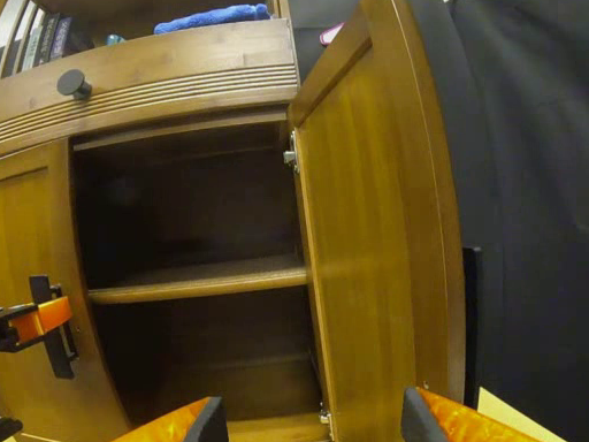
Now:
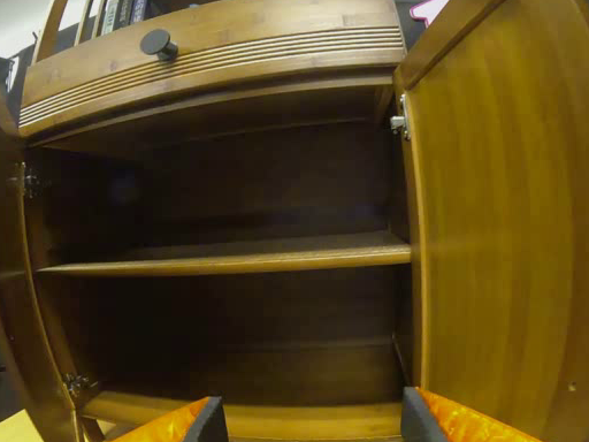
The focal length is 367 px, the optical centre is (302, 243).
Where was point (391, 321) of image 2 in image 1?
[305, 338]
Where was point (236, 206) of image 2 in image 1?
[148, 234]
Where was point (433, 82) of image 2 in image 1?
[314, 121]
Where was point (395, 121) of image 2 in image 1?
[287, 155]
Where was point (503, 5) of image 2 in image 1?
[365, 55]
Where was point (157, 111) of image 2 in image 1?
[74, 148]
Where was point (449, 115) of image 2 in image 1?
[326, 152]
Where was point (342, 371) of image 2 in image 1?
[262, 387]
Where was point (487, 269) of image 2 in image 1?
[360, 290]
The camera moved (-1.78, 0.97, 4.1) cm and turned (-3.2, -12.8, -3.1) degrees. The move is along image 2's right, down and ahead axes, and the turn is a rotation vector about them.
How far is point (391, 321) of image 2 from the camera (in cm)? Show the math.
In image 1: (305, 338)
Lens distortion: too large to triangulate
Depth by eye ~ 75.1 cm
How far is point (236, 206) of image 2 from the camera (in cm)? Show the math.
In image 1: (148, 234)
Lens distortion: too large to triangulate
Depth by eye ~ 76.5 cm
